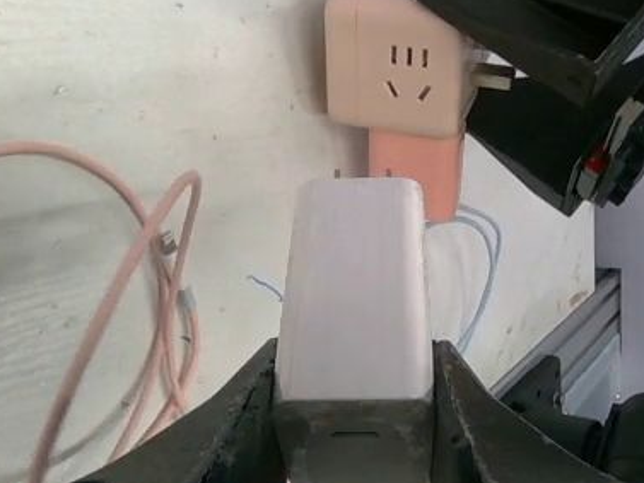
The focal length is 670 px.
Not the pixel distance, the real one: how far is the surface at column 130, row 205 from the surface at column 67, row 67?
About 4.8 cm.
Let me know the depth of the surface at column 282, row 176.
The surface at column 282, row 176 sits about 29.0 cm away.
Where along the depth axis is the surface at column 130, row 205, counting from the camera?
Close to 23.5 cm.
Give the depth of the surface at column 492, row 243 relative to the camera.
About 44.9 cm.
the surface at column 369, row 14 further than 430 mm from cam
no
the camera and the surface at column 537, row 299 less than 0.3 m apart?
no
